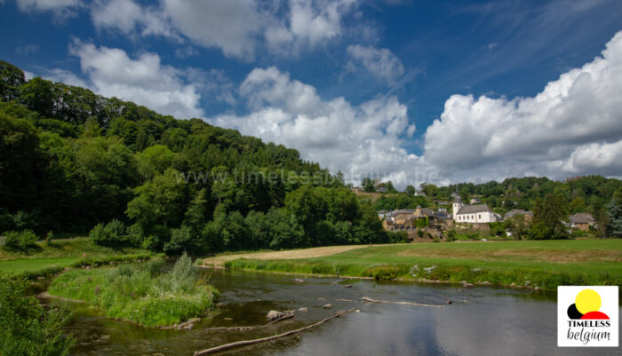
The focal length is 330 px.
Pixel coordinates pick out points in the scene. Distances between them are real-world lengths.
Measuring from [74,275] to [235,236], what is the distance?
40.6 metres

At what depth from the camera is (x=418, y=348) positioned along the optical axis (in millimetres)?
12984

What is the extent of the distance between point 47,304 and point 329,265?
2465 cm

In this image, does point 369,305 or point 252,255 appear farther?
point 252,255

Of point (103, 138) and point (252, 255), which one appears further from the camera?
point (103, 138)

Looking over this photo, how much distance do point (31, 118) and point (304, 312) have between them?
8241 cm

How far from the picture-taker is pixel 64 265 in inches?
1252

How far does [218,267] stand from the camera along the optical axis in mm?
42781

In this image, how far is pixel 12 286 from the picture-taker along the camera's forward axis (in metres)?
8.73

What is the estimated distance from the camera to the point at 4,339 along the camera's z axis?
24.8 feet

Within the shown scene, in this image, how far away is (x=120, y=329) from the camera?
1480 centimetres

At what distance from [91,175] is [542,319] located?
61.4m

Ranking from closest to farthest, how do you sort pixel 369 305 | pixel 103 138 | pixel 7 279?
pixel 7 279, pixel 369 305, pixel 103 138

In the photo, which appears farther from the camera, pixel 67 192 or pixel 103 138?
pixel 103 138

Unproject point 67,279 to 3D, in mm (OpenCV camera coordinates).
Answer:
(-16918, 7026, 23016)

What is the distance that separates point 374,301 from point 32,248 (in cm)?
3993

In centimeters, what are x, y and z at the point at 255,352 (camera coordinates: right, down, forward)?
(-207, 649, 1236)

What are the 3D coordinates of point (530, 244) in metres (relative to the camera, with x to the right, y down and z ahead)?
(30.36, 9.20, 45.81)

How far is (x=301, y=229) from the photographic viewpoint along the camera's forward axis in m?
73.0

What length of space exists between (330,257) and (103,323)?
33.2 meters

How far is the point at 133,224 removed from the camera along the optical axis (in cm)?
5400

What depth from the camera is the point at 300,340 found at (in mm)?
13797

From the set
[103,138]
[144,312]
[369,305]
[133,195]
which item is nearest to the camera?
[144,312]
